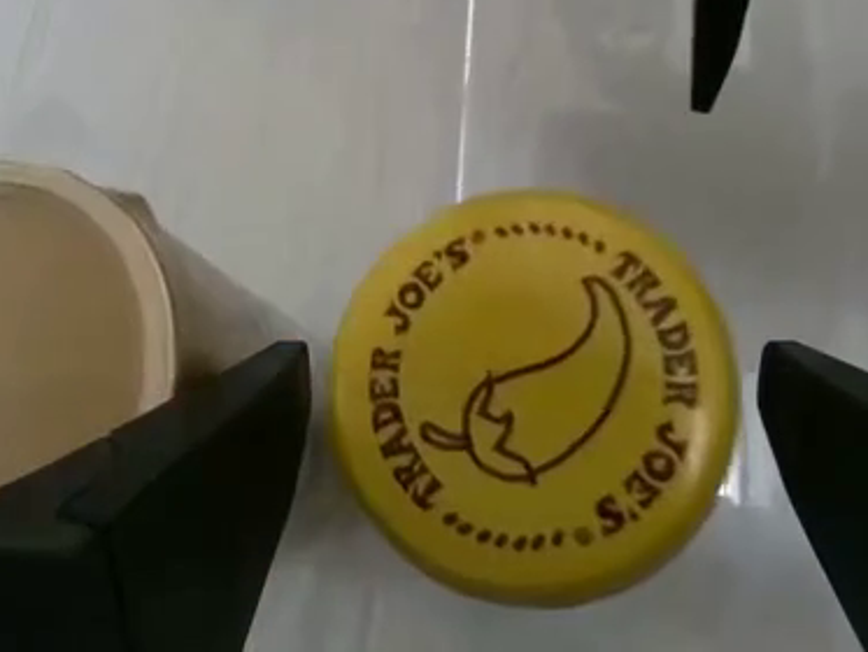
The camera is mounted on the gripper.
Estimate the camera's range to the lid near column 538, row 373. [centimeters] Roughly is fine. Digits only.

8

